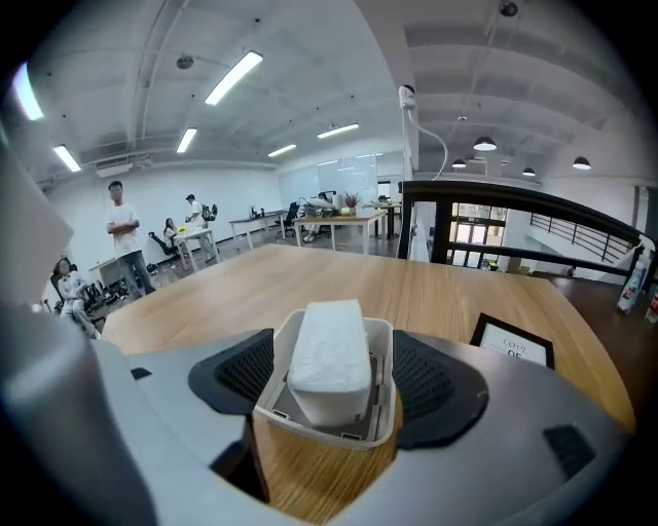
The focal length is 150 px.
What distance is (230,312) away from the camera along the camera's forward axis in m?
0.292

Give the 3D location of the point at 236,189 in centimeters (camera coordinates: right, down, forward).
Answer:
(-336.9, -250.6, 481.8)

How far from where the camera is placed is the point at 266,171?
5.587 metres

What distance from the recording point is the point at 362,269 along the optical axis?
444 millimetres

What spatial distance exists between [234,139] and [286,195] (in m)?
2.902

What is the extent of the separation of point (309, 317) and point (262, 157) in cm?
690.6

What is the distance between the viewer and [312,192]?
18.452ft

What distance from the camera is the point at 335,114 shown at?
3.597 m

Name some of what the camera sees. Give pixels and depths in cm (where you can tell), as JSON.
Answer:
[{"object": "tissues", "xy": [329, 353], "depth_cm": 9.7}, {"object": "holder", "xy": [320, 435]}, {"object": "card", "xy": [513, 342]}]

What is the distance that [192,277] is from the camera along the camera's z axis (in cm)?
46.5

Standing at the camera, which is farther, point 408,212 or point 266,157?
point 266,157

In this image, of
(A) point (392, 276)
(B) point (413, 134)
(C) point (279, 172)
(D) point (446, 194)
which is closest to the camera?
(A) point (392, 276)

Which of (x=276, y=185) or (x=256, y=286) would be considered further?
(x=276, y=185)

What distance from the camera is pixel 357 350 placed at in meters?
0.097

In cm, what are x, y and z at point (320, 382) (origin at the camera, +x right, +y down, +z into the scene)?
(-0.6, 7.4, 7.9)

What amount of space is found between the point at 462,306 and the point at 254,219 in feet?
12.456

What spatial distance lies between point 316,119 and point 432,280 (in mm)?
5565

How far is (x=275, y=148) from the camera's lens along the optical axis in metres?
5.344
